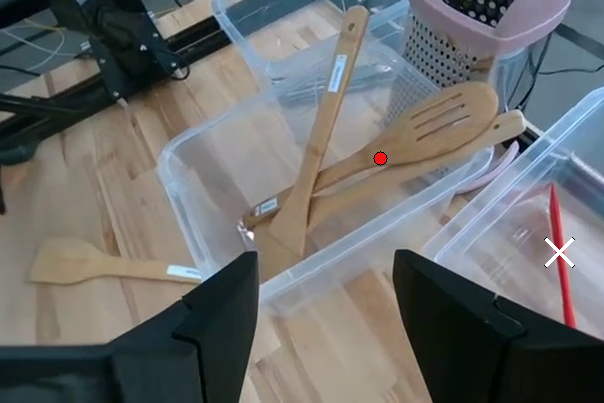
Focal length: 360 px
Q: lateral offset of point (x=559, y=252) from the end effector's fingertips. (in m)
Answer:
Close to 0.252 m right.
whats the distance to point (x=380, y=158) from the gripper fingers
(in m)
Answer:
Estimated at 0.239 m.
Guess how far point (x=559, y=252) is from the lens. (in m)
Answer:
It's 0.361 m away.
